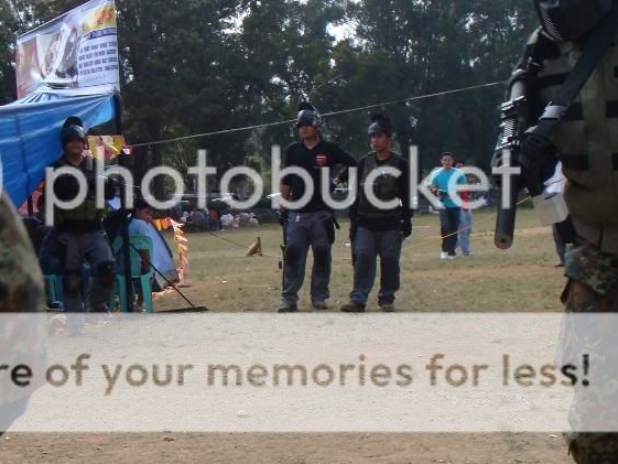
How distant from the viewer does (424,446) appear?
5253mm

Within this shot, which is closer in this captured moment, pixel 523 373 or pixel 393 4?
pixel 523 373

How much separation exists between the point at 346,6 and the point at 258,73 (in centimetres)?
1739

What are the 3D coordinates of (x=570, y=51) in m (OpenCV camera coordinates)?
(0.87, -0.60, 3.73)

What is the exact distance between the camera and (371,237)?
36.3 ft

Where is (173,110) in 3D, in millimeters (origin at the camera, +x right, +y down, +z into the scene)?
(-5974, -5342, 48706)

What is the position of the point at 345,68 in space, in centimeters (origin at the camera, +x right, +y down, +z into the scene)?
(193, -869, 5918)

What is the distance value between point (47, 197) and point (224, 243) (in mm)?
18946

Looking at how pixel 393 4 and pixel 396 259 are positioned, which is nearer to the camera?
pixel 396 259

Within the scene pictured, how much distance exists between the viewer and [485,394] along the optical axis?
648 cm

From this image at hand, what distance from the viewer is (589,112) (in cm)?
360

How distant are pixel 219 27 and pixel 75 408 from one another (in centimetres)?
4869

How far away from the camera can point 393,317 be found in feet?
33.2

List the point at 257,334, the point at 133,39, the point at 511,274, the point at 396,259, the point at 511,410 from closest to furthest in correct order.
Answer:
the point at 511,410 → the point at 257,334 → the point at 396,259 → the point at 511,274 → the point at 133,39

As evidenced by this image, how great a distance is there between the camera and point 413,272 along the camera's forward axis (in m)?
15.4

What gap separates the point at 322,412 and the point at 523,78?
2795mm

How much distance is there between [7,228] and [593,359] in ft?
7.50

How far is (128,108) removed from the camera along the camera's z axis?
160 ft

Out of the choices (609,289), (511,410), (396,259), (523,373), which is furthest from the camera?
(396,259)

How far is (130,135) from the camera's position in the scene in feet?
162

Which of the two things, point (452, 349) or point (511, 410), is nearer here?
point (511, 410)

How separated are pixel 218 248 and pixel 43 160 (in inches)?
640

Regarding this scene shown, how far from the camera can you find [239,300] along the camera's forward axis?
12.6 metres
